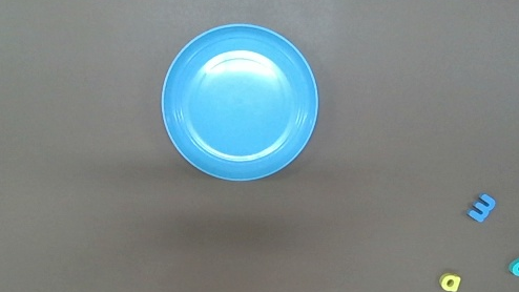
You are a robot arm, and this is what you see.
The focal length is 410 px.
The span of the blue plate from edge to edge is 197 millimeters.
